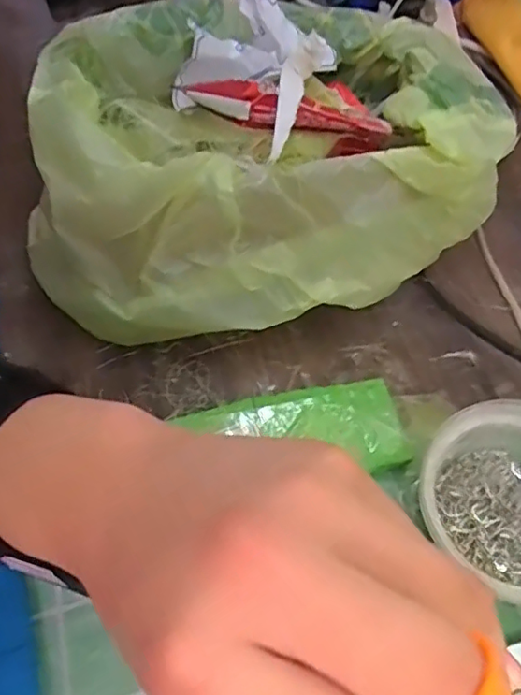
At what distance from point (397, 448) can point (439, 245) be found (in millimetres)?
140

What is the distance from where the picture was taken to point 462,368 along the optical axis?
1.275 ft

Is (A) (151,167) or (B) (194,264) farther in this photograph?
(B) (194,264)

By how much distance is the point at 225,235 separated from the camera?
0.34 m

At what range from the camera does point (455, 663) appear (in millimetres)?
115

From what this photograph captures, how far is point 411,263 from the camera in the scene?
1.270ft

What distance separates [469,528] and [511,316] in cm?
17.1

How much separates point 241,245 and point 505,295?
0.20 metres

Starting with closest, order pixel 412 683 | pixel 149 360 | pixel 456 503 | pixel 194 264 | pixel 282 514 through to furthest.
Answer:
pixel 412 683 → pixel 282 514 → pixel 456 503 → pixel 194 264 → pixel 149 360

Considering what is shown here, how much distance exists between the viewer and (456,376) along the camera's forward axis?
38.7 centimetres

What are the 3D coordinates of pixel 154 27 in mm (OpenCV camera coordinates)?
(-65, -197, 359)

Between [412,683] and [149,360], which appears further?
[149,360]

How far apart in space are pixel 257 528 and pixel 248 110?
0.27 m

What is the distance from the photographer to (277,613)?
0.12 meters

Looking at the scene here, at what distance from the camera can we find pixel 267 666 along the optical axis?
12.3 cm

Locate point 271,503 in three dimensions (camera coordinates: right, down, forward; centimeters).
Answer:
(0.3, 3.7, 14.0)

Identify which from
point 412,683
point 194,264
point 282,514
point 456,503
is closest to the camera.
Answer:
point 412,683

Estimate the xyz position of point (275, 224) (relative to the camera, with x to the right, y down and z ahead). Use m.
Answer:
(0.009, -0.072, 0.345)

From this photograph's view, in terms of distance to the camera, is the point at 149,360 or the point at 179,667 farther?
the point at 149,360

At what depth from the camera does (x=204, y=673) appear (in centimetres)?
12.2

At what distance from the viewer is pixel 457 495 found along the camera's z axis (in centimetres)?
31.3

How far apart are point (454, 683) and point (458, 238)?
0.32 meters

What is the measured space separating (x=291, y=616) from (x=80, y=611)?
218 mm
